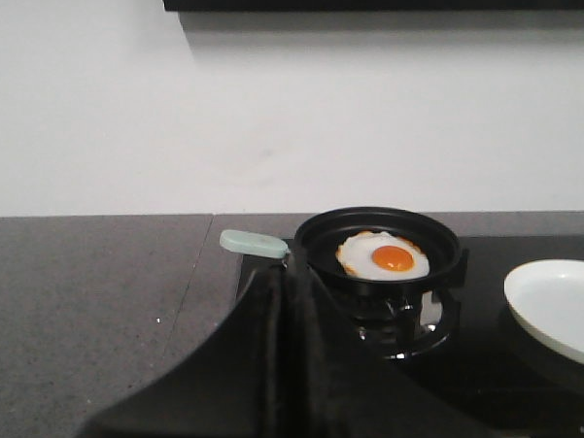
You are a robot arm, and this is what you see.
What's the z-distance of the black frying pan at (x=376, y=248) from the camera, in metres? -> 0.495 metres.
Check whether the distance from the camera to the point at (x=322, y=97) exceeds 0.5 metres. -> Yes.
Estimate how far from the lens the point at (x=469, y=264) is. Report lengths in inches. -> 24.0 inches.
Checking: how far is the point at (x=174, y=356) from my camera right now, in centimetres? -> 46.7 centimetres.
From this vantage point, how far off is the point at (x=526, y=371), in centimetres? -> 43.7 centimetres.
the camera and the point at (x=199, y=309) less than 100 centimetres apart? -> Yes.
